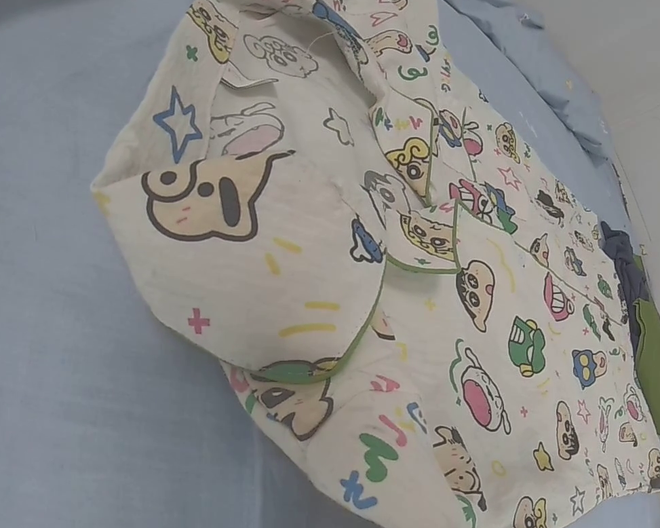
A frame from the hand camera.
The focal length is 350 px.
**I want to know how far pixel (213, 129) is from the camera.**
About 162 millimeters from the camera.

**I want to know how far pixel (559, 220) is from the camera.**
About 356 millimeters from the camera.

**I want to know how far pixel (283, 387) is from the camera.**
About 110 millimeters from the camera.

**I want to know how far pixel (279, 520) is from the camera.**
About 107 millimeters from the camera.

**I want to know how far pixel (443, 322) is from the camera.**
About 194 millimeters from the camera.

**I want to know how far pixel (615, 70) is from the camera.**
About 1185 millimeters from the camera.

